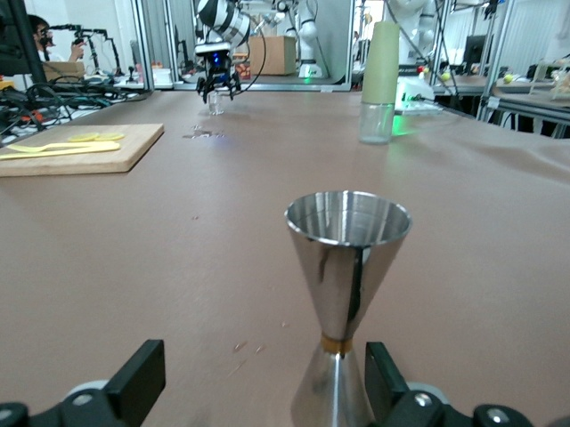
Left or right of the claw is the jigger? Answer in a sentence. Answer: It's right for the jigger.
Estimate the vertical offset, in the tool frame, from the end-effector axis to the jigger. Give it in inches. A rough figure will do. Answer in a sentence. Answer: Moving 2 in up aligns it.
